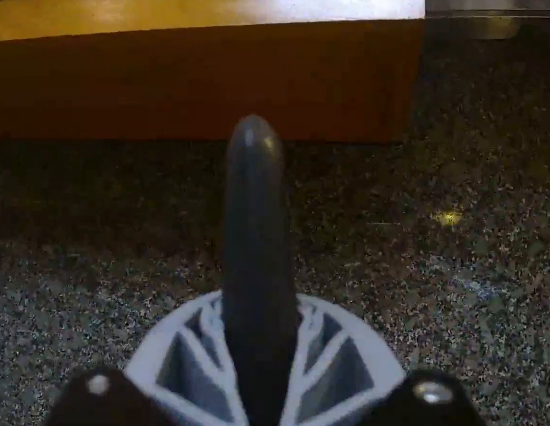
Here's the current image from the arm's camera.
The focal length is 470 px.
Is distance camera to the point at (179,118) smaller than 34 inches? (yes/no)

Yes

camera to the dark utensil handle at (256,224) distance pls
Use inches.

4.2 inches

Depth order question: does the point at (292,92) come after the point at (363,291) going away from the camera? (yes/no)

No

Find the real distance, not the image one, between the point at (292,92) and the dark utensil handle at (256,224). Use inches.

14.6 inches

